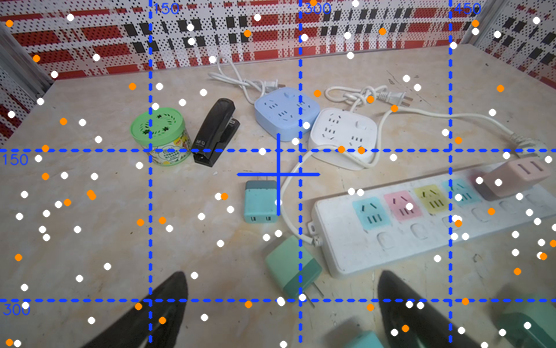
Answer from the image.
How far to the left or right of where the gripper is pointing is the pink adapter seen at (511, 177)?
Right 25.2 cm
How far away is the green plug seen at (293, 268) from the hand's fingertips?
Around 10.6 cm
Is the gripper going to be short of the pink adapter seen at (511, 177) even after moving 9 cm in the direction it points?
Yes
